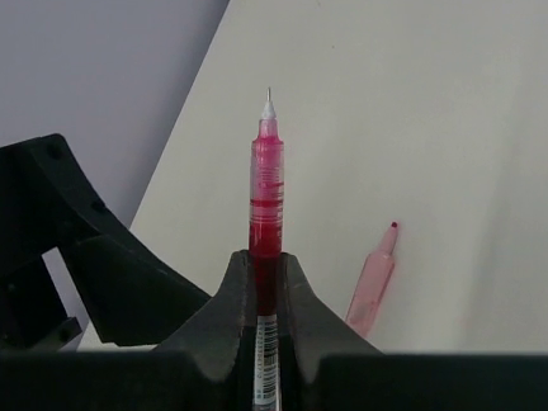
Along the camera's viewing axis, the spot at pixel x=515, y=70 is 45.6 cm out.
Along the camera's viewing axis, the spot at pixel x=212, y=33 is 86.2 cm out.
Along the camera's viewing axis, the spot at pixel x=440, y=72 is 50.7 cm out.
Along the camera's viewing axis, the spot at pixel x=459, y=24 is 51.6 cm out.
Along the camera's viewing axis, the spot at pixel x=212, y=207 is 64.4 cm out.
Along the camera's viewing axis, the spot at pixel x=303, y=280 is 11.9 cm out.
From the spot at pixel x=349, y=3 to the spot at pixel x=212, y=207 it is 31.8 cm.
